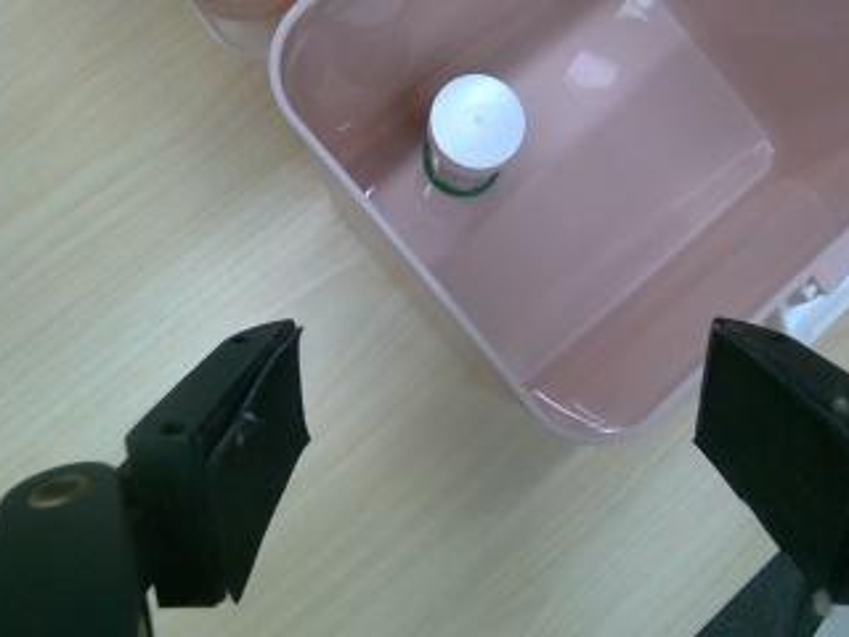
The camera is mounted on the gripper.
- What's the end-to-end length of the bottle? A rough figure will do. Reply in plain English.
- Estimated 6 cm.
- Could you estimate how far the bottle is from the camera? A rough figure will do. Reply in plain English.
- Its depth is about 24 cm.
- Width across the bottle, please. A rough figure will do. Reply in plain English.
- 4 cm or so.
